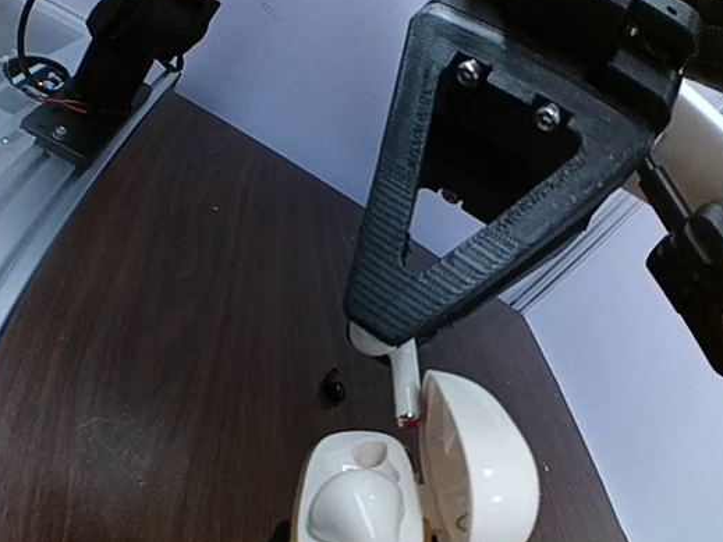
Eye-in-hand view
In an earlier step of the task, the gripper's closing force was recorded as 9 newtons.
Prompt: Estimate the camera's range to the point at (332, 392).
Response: 33.3 cm

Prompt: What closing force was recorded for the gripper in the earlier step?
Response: The recorded closing force was 9 newtons.

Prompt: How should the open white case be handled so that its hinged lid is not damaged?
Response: Gently, without forcing the lid.

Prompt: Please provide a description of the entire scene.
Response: A black gripper with a ridged surface and visible screws extends over a dark brown wood-grain surface, holding a white stemmed object near an open white case. A small black item lies on the surface nearby. Pale walls, a metallic rail and further black mechanical parts with wires are visible in the background.

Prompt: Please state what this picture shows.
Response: A black robotic gripper holds a white object with a stem beside an open, glossy white case on a dark wooden surface.

